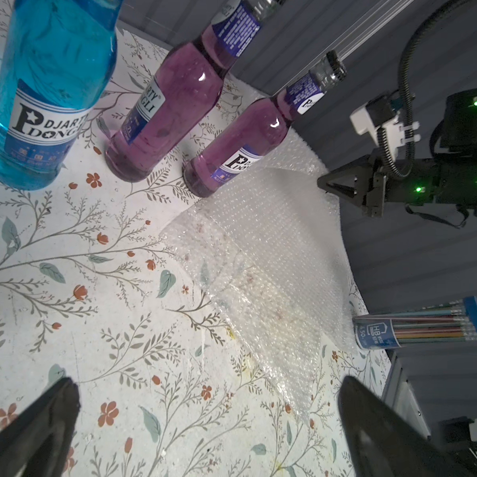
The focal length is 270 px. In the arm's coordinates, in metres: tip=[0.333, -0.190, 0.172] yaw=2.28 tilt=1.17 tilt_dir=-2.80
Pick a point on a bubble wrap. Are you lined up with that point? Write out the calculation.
Bubble wrap: pixel (257, 255)
Going straight down, the gripper lands at: (68, 404)
Offset right in the image ≈ 0.234 m
Offset up in the image ≈ 0.196 m
Image right, in the arm's axes = (cos(yaw), sin(yaw)) = (cos(2.28), sin(2.28)) = (-0.651, 0.759)
Image up, in the arm's axes = (-sin(yaw), cos(yaw)) = (-0.759, -0.651)
Move = offset right · image right + offset up · image up = 0.234 · (-0.651, 0.759) + 0.196 · (-0.759, -0.651) = (-0.301, 0.050) m
Target = tip + move = (0.333, -0.190) + (-0.301, 0.050) = (0.032, -0.140) m
Length of the move = √((-0.301)² + 0.050²) = 0.305 m
Lined up (within 0.02 m)? 0.305 ≥ 0.02, so no
